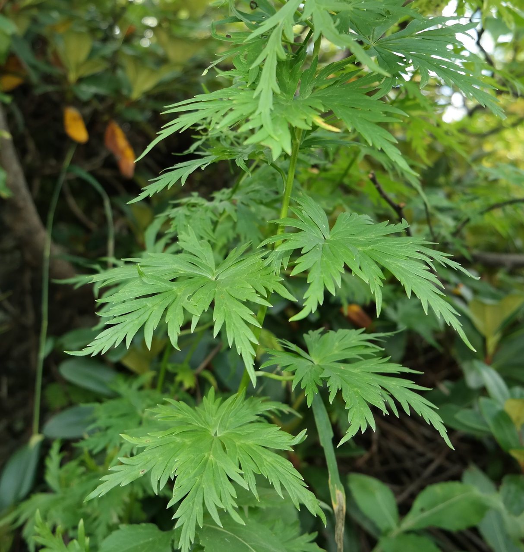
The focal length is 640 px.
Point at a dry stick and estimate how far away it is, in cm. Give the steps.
Pixel: (389, 200)
Endpoints: (369, 173), (411, 235)
Apparent size = √((411 - 369)² + (235 - 173)²) = 75 px
Physical size ≈ 4.9 cm
Distance = focal length · physical size / apparent size = 640 · 4.9 / 75 = 41.8 cm
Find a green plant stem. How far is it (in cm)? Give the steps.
Pixel: (45, 291)
Endpoints: (33, 433), (72, 143)
Apparent size = √((72 - 33)² + (433 - 143)²) = 293 px
Physical size ≈ 24.2 cm
Distance = focal length · physical size / apparent size = 640 · 24.2 / 293 = 52.9 cm
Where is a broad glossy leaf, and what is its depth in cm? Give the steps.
Pixel: (447, 508)
Endpoints: (404, 518), (488, 500)
Apparent size = √((488 - 404)² + (518 - 500)²) = 86 px
Physical size ≈ 6.1 cm
Distance = focal length · physical size / apparent size = 640 · 6.1 / 86 = 45.4 cm
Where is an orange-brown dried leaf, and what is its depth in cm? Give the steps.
Pixel: (120, 149)
Endpoints: (108, 122), (132, 177)
Apparent size = √((132 - 108)² + (177 - 122)²) = 60 px
Physical size ≈ 5.4 cm
Distance = focal length · physical size / apparent size = 640 · 5.4 / 60 = 57.6 cm
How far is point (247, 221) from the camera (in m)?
0.364
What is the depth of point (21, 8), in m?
0.573
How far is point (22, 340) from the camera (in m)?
0.630
